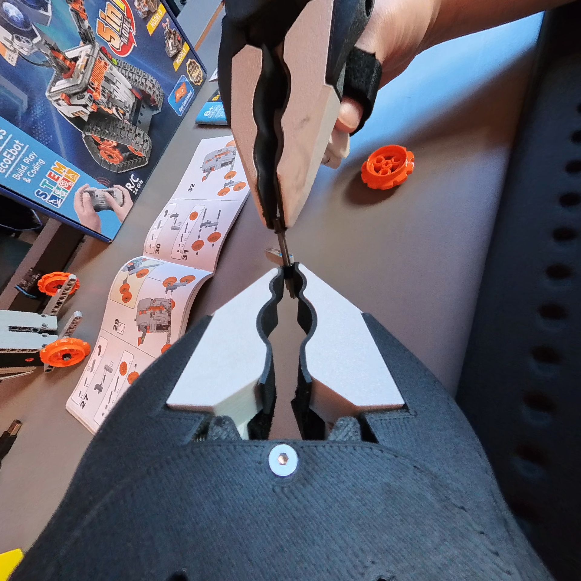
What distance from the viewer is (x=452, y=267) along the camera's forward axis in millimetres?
162

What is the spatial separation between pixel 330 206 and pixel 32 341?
0.36 meters

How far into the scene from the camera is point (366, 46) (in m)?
0.13

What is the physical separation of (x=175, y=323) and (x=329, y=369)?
19.4 cm

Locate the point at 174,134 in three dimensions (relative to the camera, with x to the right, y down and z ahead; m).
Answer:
(-0.182, -0.244, 0.382)

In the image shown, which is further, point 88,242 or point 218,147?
point 88,242

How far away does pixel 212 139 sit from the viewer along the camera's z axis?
33.1cm

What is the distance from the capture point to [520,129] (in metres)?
0.16

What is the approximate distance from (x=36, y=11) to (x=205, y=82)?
0.680 feet

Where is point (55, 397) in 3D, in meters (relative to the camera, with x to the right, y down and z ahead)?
(-0.270, 0.123, 0.280)

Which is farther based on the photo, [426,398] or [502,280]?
[502,280]

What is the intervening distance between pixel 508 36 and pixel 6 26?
0.45 m

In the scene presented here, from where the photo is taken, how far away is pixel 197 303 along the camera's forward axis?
0.24 m

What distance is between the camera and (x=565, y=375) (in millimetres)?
108

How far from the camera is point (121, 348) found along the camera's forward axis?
10.13 inches

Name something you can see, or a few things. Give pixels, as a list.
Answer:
- small black bush (289, 272)

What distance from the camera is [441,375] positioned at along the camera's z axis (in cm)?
14.4

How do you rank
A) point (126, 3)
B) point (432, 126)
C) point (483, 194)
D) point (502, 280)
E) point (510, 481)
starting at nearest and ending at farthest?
point (510, 481) < point (502, 280) < point (483, 194) < point (432, 126) < point (126, 3)
